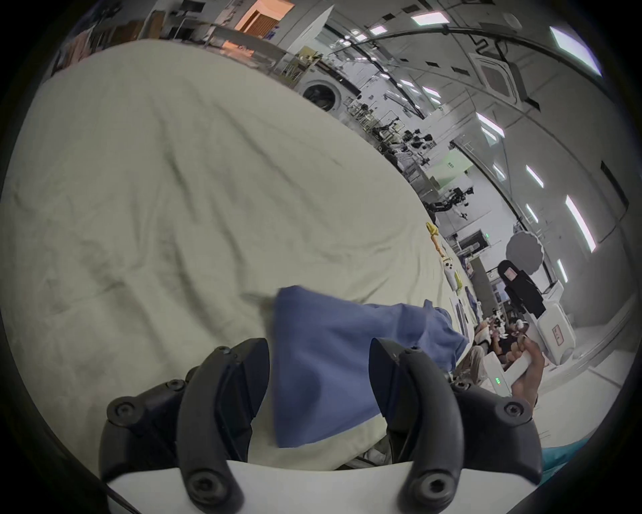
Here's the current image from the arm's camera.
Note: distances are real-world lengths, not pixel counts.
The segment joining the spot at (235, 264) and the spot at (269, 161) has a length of 0.177 metres.
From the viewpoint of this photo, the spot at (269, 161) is 0.252 metres away.
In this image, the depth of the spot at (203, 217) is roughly 0.151 metres.
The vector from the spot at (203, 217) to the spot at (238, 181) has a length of 0.072 metres.
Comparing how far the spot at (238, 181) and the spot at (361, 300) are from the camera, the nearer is the spot at (238, 181).
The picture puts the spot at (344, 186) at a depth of 0.384 metres.
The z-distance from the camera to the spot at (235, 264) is 0.157 metres.
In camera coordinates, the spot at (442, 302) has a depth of 0.517 metres.
